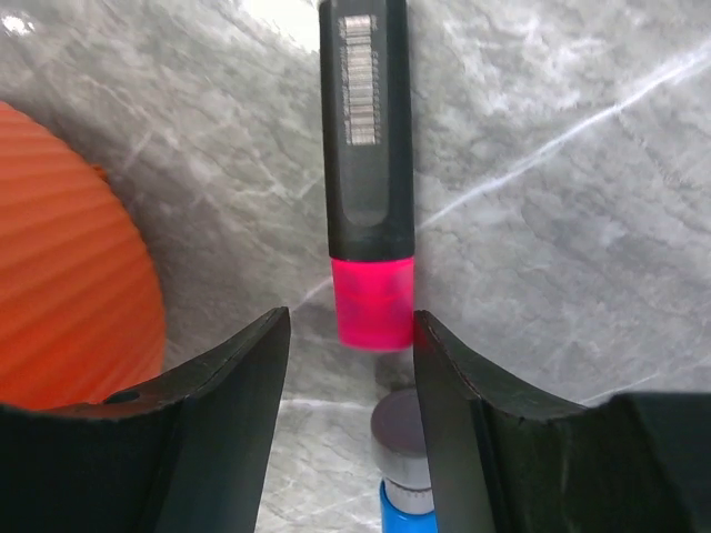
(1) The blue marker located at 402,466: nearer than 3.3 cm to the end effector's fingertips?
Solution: nope
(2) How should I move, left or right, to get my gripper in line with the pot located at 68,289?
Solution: Pretty sure it's left.
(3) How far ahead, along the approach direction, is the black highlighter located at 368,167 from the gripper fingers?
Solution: The black highlighter located at 368,167 is 2.0 cm ahead.
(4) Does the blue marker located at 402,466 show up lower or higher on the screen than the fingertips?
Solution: The blue marker located at 402,466 is lower in the picture.
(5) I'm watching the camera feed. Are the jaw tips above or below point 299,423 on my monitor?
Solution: The jaw tips appear above point 299,423 in the photo.
